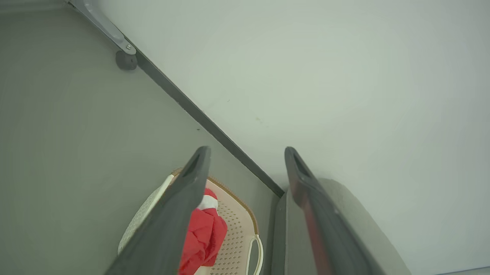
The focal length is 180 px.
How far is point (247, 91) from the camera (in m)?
0.624
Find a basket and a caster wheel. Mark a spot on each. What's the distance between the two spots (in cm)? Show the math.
Basket: at (232, 262), depth: about 48.6 cm
Caster wheel: at (126, 61), depth: about 55.3 cm
Gap in the image plane: about 66.3 cm
Depth gap = 55.3 - 48.6 = 6.7 cm
Total distance = sqrt(gap in the image plane^2 + depth gap^2) = sqrt(66.3^2 + 6.7^2) = 66.6 cm
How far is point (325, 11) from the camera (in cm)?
45.2
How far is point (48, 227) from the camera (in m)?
0.317
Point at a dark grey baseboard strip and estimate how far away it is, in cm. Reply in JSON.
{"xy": [145, 64], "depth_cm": 62.0}
